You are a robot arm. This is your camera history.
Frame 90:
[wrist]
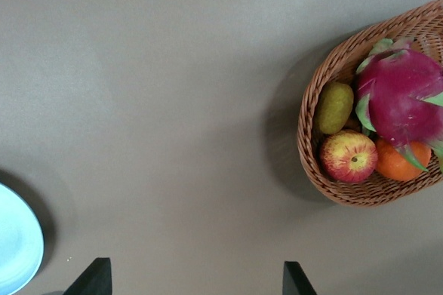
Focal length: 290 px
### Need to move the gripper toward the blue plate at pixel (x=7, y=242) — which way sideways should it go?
Left

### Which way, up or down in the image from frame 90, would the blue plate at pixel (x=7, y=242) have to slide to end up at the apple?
Up

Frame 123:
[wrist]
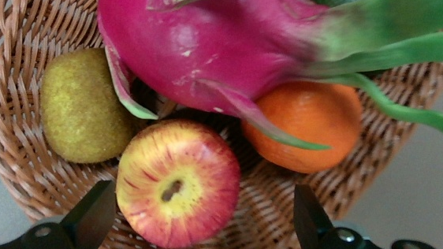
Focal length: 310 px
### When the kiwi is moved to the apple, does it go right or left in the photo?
Right

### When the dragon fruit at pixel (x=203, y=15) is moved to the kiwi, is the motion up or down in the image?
Down

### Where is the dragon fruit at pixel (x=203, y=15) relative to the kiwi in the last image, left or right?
Right

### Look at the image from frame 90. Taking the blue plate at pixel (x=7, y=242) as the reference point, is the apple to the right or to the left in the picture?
Right

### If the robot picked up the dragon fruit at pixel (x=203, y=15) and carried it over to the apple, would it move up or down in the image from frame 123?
Down

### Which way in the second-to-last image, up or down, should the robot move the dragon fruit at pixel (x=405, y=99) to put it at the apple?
Down

